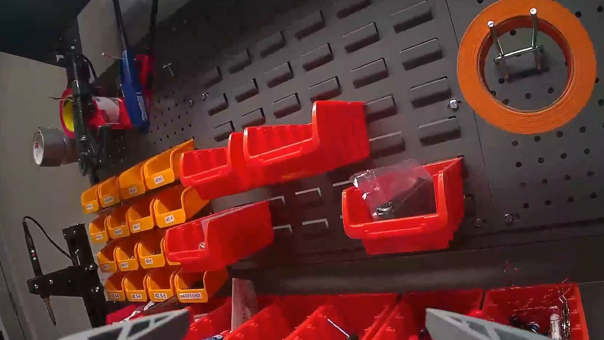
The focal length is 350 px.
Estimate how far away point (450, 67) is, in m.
0.420
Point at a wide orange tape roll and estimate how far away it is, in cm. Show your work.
Position in the image: (508, 13)
Opposite edges: (478, 114), (575, 17)
Apparent span = sqrt((575 - 478)^2 + (114 - 17)^2) = 137 px
Actual span: about 11.2 cm
Depth = focal length * actual span / apparent span = 350 * 11.2 / 137 = 28.6 cm
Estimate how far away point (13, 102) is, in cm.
146.2
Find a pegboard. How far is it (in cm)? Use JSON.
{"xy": [328, 13], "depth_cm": 48.7}
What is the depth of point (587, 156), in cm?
36.0
